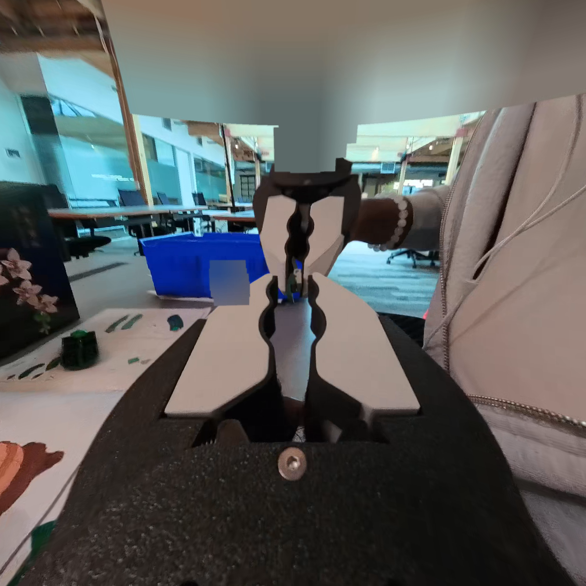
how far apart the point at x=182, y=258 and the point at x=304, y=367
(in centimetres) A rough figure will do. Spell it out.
Twenty-nine centimetres
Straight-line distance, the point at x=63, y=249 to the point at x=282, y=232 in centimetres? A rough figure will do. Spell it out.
Two hundred seventy-four centimetres
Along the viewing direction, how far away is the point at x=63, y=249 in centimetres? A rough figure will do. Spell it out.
Two hundred nine centimetres
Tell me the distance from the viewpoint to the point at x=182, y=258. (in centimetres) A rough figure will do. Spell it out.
Forty-two centimetres
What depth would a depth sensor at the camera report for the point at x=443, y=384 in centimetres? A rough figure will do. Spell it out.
Seven centimetres
